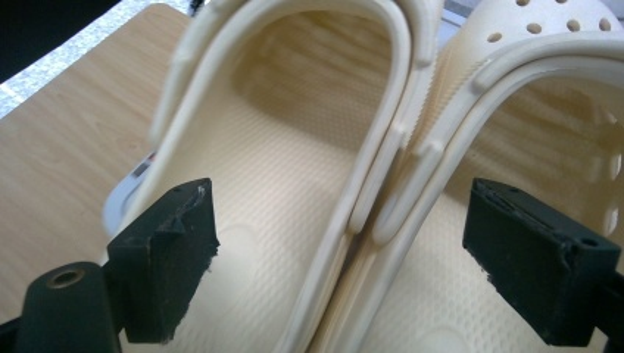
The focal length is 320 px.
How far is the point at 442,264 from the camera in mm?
130

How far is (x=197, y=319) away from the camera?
0.398 ft

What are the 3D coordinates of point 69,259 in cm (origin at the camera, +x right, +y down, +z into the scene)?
(-24.8, 8.6, 32.6)

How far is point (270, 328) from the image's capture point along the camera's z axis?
0.12m

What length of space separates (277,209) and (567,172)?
145 millimetres

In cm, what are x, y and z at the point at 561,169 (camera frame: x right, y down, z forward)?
(12.6, -0.3, 16.0)

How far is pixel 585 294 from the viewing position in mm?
63

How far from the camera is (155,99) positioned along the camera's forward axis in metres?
0.41

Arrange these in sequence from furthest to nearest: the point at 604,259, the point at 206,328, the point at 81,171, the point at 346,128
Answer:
1. the point at 81,171
2. the point at 346,128
3. the point at 206,328
4. the point at 604,259

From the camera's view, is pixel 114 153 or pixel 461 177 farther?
pixel 114 153

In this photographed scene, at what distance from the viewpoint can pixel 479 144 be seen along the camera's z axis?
6.59 inches

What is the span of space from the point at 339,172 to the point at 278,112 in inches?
1.82

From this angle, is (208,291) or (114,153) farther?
(114,153)

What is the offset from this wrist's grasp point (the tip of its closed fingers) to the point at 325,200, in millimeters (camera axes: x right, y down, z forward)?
(-2, 4, 31)

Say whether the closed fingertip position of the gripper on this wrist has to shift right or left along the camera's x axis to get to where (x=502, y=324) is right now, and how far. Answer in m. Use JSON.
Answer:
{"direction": "right", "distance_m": 0.064}

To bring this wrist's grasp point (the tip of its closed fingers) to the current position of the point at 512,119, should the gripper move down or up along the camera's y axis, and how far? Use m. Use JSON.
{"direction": "up", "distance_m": 0.037}

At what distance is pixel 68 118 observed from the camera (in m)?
0.39

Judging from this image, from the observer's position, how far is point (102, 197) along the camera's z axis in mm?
353

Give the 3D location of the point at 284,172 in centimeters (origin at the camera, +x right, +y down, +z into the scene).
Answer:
(-1.2, -0.2, 15.0)

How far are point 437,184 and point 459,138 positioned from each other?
0.054 feet

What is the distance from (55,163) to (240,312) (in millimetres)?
371

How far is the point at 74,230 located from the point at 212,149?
28.8 cm

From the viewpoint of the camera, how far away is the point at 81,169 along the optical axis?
0.37 m

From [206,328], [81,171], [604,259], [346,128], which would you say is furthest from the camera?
[81,171]

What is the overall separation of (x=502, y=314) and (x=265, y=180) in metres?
0.11

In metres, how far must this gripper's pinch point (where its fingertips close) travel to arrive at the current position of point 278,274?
0.04

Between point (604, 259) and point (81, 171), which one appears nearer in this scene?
point (604, 259)
